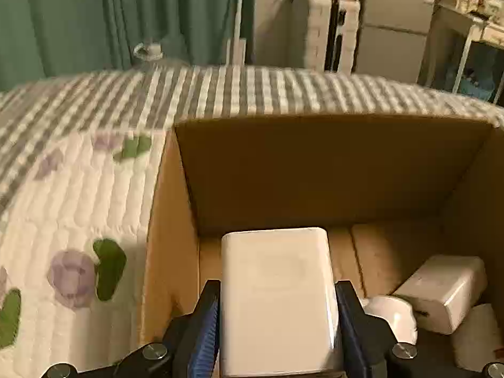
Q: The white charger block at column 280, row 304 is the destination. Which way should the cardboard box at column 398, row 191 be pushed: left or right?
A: left
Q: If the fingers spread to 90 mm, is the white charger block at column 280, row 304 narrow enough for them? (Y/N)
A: Y
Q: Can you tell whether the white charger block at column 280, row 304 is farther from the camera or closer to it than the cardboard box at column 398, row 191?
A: closer
